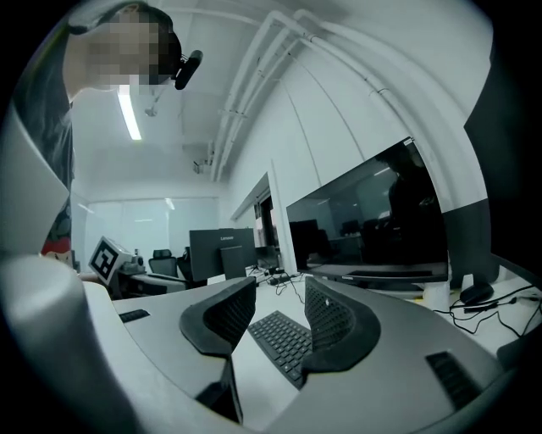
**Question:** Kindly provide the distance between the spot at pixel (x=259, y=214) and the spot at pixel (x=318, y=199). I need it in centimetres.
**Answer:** Roughly 161.5cm

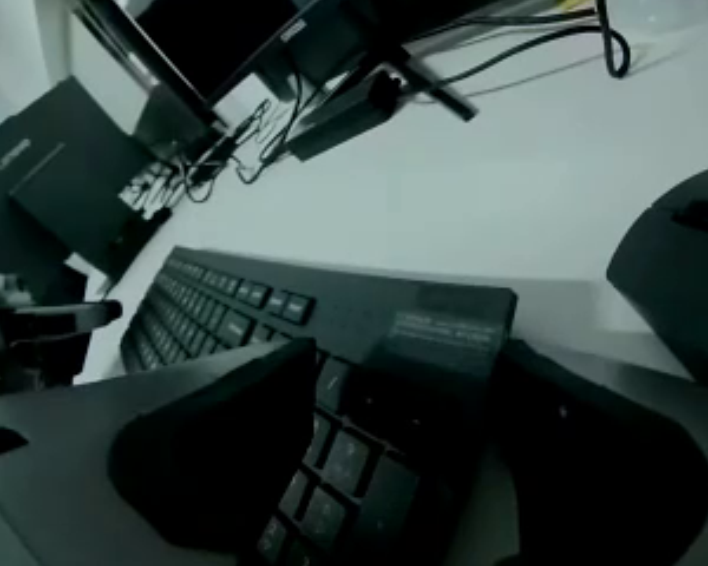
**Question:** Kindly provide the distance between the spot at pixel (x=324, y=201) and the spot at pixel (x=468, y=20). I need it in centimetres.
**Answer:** Roughly 23.3cm

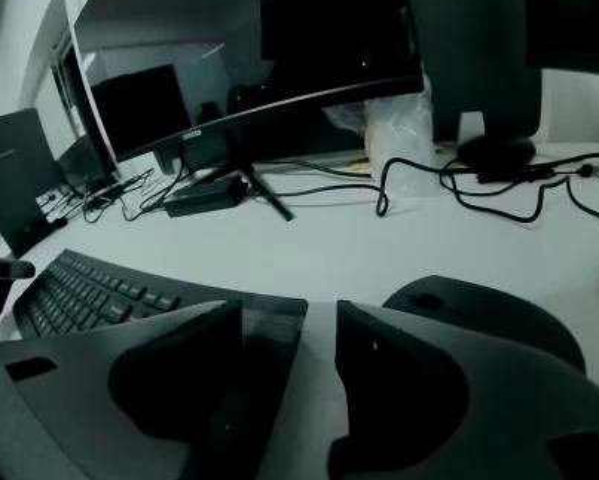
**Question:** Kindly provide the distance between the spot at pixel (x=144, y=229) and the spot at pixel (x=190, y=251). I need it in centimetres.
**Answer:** Roughly 15.6cm

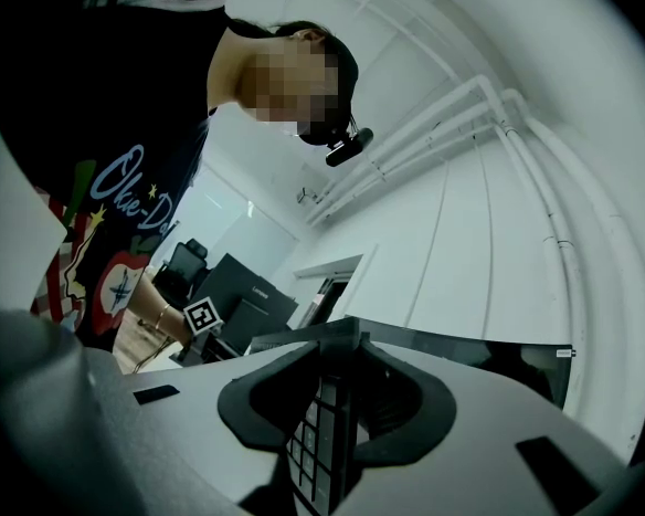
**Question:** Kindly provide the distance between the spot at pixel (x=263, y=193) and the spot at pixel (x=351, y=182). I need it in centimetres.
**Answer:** Roughly 204.2cm

